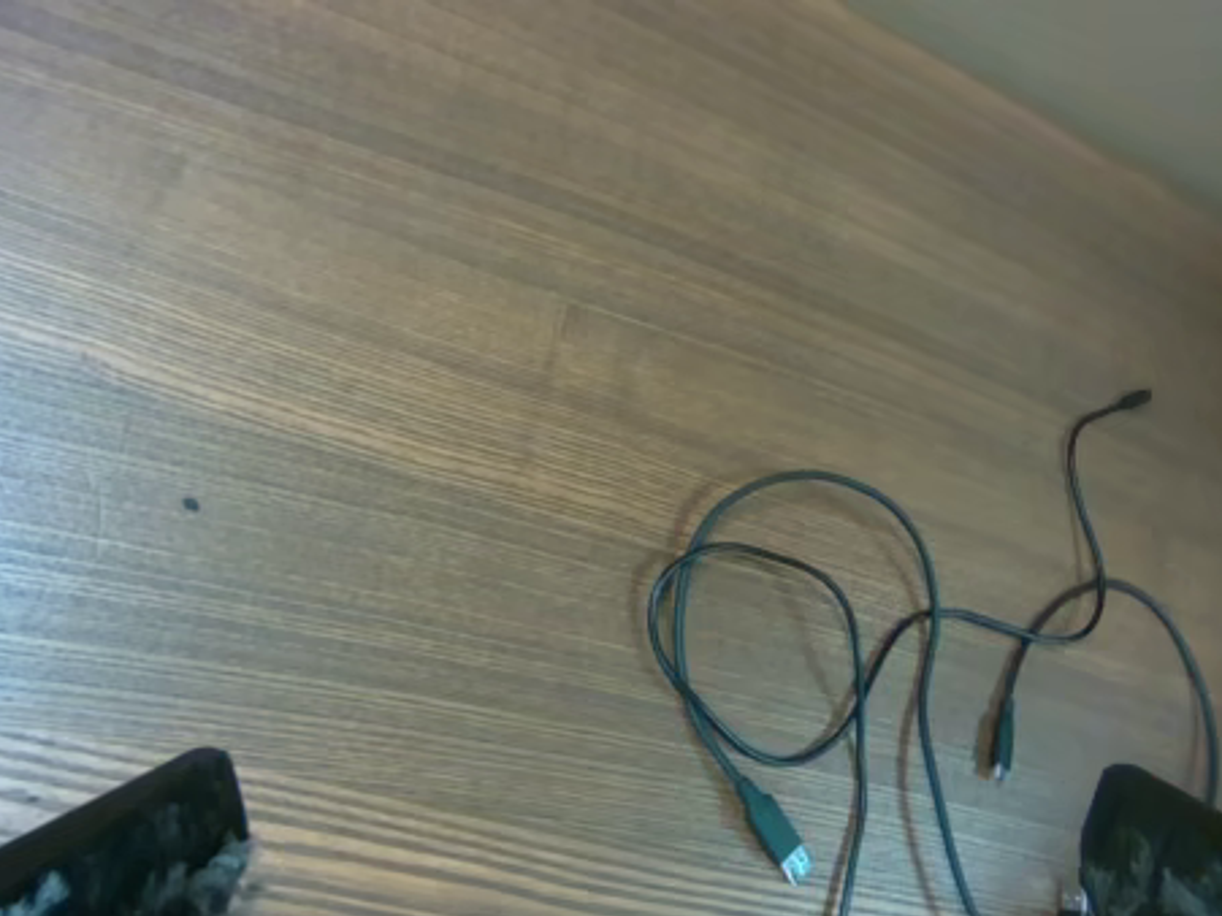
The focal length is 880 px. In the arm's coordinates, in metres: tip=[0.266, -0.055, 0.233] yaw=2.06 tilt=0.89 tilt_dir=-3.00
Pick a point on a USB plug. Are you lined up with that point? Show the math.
USB plug: pixel (773, 830)
Going straight down, the gripper lands at: (394, 813)
Gap right in the picture ≈ 0.152 m
Gap up in the picture ≈ -0.005 m
Picture right, in the arm's axes = (cos(yaw), sin(yaw)) = (cos(2.06), sin(2.06)) = (-0.470, 0.883)
Picture up, in the arm's axes = (-sin(yaw), cos(yaw)) = (-0.883, -0.470)
Move = gap right × picture right + gap up × picture up = 0.152 × (-0.470, 0.883) + (-0.005) × (-0.883, -0.470) = (-0.067, 0.137) m
Goal = tip + move = (0.266, -0.055) + (-0.067, 0.137) = (0.199, 0.082) m
Distance to move = √((-0.067)² + 0.137²) = 0.153 m
Lined up (within 0.02 m)? 0.153 ≥ 0.02, so no
